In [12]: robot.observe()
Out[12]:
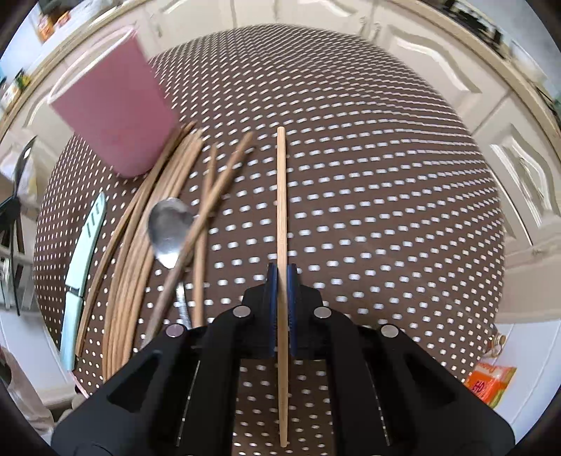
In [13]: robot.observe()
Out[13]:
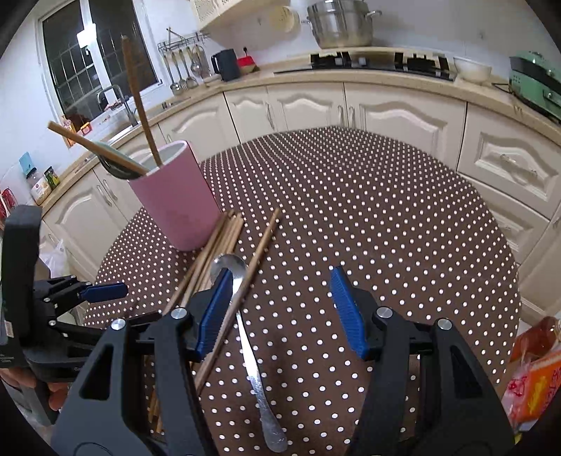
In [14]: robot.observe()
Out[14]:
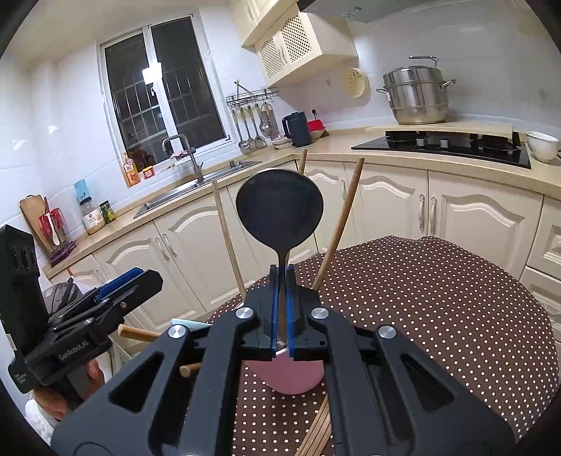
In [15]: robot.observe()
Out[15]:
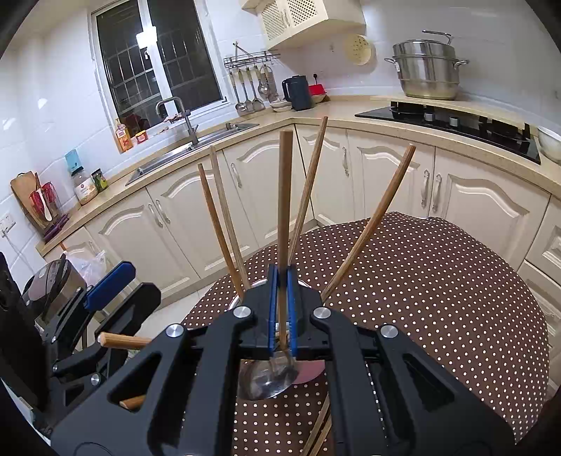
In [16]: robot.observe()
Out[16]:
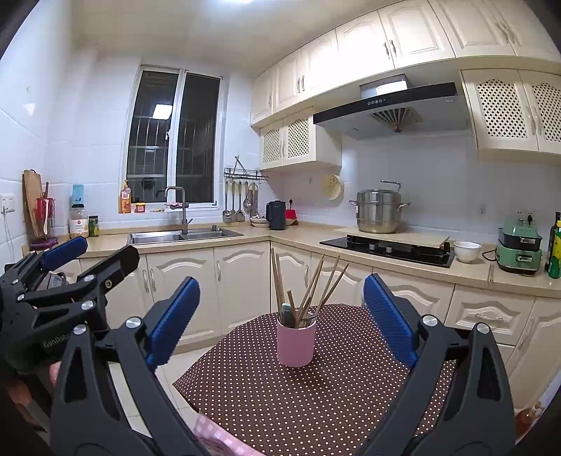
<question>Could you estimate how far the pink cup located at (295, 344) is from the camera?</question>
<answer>367 mm</answer>
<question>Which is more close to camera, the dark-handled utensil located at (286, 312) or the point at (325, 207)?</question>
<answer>the dark-handled utensil located at (286, 312)</answer>
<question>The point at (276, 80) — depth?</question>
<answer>1627 mm</answer>
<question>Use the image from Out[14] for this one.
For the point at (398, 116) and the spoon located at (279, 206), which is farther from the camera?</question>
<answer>the point at (398, 116)</answer>
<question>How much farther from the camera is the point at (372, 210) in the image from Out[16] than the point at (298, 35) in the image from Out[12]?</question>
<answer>882 mm</answer>
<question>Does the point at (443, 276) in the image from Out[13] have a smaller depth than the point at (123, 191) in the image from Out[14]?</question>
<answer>yes</answer>
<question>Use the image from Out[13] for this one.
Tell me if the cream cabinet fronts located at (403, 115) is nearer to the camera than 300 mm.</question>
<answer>no</answer>
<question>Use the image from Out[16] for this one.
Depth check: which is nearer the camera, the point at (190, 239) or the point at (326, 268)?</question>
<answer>the point at (326, 268)</answer>
